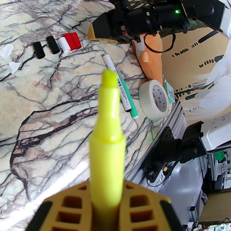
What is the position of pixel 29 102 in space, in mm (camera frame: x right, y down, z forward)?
(-132, -19, 202)

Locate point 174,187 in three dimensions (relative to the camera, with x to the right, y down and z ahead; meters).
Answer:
(0.215, 0.257, 0.457)

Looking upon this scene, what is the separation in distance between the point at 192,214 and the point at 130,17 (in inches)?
34.04

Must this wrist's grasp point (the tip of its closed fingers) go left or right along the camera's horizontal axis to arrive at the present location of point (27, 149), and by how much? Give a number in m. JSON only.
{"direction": "left", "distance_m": 0.114}

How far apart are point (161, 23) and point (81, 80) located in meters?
0.188

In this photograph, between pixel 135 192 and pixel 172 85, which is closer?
pixel 135 192

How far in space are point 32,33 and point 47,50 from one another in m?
0.051

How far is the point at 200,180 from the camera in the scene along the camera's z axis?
705mm

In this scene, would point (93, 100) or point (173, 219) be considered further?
point (93, 100)

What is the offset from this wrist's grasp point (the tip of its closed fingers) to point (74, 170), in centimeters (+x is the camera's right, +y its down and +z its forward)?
(-5.5, 4.9, 13.9)

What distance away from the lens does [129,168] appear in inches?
12.68

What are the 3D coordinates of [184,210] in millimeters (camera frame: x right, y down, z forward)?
(321, 427, 510)

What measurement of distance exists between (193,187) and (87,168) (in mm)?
645

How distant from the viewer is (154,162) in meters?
0.378

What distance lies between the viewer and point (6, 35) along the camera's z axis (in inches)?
7.14

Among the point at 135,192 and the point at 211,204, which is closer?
the point at 135,192

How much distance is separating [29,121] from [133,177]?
0.250 metres

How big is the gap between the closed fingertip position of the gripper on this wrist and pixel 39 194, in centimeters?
15.3

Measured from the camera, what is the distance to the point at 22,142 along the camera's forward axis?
182mm

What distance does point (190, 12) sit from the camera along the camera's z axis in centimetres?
17.5

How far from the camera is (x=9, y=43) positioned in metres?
0.185

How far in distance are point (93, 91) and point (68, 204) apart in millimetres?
249

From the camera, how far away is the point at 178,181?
1.585ft

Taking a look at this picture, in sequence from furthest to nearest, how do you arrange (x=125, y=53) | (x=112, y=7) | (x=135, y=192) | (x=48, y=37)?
(x=112, y=7) > (x=125, y=53) > (x=48, y=37) > (x=135, y=192)

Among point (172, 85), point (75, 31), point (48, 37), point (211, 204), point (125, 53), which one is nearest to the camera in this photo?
point (48, 37)

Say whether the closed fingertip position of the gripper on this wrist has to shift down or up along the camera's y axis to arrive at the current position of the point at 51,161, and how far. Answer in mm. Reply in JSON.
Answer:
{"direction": "down", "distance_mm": 29}

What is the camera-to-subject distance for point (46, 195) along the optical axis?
0.613 feet
